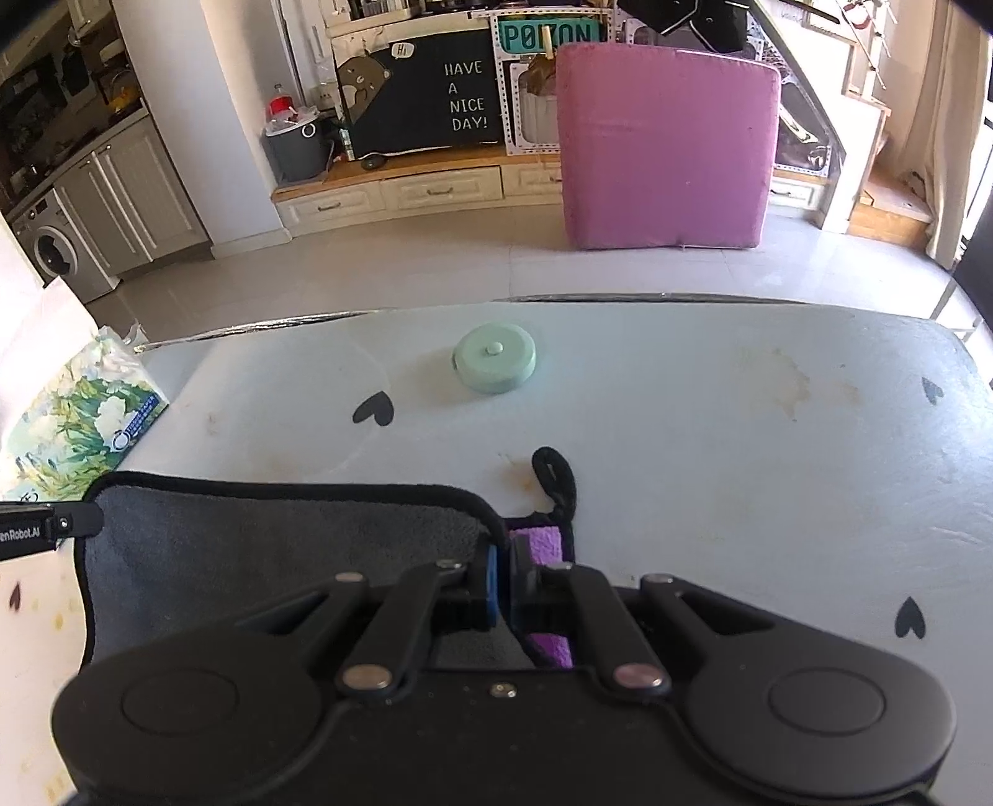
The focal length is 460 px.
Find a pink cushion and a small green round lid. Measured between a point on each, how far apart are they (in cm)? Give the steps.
Pink cushion: pixel (667, 135), depth ≈ 116.8 cm
Small green round lid: pixel (494, 356), depth ≈ 27.8 cm
Offset across the image ≈ 101.6 cm
Depth offset = 116.8 - 27.8 = 89.0 cm
Total distance = √(offset across the image² + depth offset²) = √(101.6² + 89.0²) = 135.1 cm
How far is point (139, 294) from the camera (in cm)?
180.6
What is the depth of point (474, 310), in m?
0.32
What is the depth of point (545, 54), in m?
1.14
